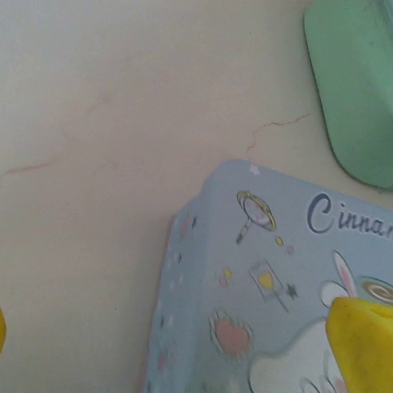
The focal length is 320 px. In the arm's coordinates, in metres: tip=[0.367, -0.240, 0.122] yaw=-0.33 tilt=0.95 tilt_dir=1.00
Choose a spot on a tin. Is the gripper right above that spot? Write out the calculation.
Tin: pixel (282, 286)
Going straight down, the gripper lands at: (108, 329)
Offset right in the picture ≈ 0.061 m
Offset up in the picture ≈ 0.014 m
Picture right, in the arm's axes = (cos(yaw), sin(yaw)) = (cos(-0.33), sin(-0.33)) = (0.946, -0.324)
Picture up, in the arm's axes = (-sin(yaw), cos(yaw)) = (0.324, 0.946)
Move = offset right × picture right + offset up × picture up = 0.061 × (0.946, -0.324) + 0.014 × (0.324, 0.946) = (0.062, -0.007) m
Target = tip + move = (0.367, -0.240) + (0.062, -0.007) = (0.429, -0.247) m
Length of the move = √(0.062² + (-0.007)²) = 0.062 m
Lined up (within 0.02 m)? 0.062 ≥ 0.02, so no
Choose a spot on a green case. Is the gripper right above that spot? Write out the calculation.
Green case: pixel (363, 98)
Going straight down, the gripper lands at: (108, 329)
Offset right in the picture ≈ 0.180 m
Offset up in the picture ≈ 0.167 m
Picture right, in the arm's axes = (cos(yaw), sin(yaw)) = (cos(-0.33), sin(-0.33)) = (0.946, -0.324)
Picture up, in the arm's axes = (-sin(yaw), cos(yaw)) = (0.324, 0.946)
Move = offset right × picture right + offset up × picture up = 0.180 × (0.946, -0.324) + 0.167 × (0.324, 0.946) = (0.224, 0.100) m
Target = tip + move = (0.367, -0.240) + (0.224, 0.100) = (0.591, -0.140) m
Length of the move = √(0.224² + 0.100²) = 0.245 m
Lined up (within 0.02 m)? 0.245 ≥ 0.02, so no
